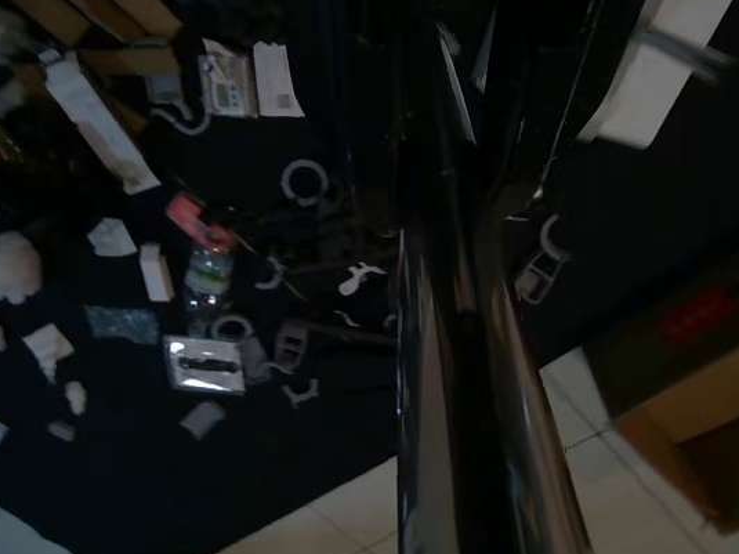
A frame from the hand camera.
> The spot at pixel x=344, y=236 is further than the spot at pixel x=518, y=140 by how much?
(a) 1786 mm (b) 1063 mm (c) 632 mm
(c) 632 mm
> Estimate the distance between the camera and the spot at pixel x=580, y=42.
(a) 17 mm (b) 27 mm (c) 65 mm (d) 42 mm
(c) 65 mm
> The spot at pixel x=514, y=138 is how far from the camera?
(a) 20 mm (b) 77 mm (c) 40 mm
(b) 77 mm
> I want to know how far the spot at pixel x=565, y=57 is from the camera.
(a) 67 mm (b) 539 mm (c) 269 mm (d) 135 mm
(a) 67 mm
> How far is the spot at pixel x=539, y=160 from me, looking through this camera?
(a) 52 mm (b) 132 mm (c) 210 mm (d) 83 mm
(d) 83 mm
